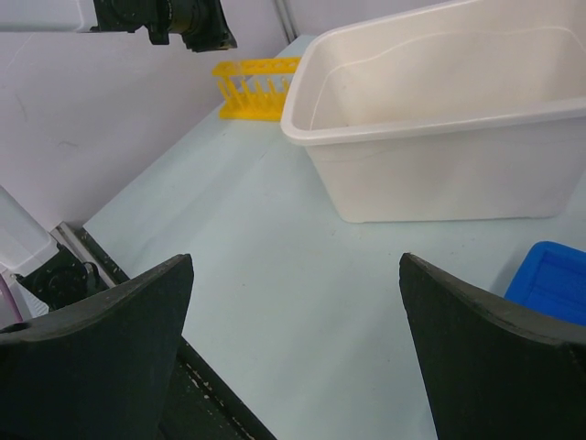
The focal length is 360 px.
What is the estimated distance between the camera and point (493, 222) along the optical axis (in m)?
0.434

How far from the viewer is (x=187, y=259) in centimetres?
14.6

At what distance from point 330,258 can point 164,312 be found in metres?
0.372

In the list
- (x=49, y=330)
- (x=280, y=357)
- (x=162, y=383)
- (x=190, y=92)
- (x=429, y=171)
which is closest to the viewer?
(x=49, y=330)

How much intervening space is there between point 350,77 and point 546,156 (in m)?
0.290

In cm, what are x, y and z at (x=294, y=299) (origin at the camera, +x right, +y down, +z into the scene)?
(-0.4, 9.8, 45.8)

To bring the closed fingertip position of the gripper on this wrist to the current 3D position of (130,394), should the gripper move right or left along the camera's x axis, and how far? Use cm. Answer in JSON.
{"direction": "left", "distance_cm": 4.4}

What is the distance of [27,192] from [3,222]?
348 millimetres

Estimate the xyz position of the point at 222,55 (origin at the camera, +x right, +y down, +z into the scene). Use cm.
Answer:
(-17.8, -39.7, 84.6)

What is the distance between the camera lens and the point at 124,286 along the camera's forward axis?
0.107m

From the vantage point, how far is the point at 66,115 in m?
0.670

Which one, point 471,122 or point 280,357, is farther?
point 280,357

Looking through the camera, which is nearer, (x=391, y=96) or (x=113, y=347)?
(x=113, y=347)

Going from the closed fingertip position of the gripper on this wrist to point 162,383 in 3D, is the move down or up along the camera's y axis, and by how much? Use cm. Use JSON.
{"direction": "down", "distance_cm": 3.6}

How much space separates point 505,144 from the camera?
0.333 meters

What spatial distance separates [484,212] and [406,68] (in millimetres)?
233

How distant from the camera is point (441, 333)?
106 millimetres

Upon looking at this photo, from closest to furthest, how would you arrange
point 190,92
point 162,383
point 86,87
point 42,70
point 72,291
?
point 162,383, point 72,291, point 42,70, point 86,87, point 190,92

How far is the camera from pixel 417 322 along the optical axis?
12.7 centimetres

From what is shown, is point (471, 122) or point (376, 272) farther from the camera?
point (376, 272)

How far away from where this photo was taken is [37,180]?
678mm

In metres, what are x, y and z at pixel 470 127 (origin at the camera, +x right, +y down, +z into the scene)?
(0.154, -0.084, 0.316)

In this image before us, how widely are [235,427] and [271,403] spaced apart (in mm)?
46

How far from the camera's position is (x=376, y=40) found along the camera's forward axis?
1.598 ft

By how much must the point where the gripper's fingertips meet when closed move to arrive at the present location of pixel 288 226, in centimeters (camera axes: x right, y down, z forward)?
(-1.1, -1.0, 38.7)

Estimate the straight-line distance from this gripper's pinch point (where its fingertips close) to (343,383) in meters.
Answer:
0.279

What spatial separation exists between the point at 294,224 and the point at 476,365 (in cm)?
45.4
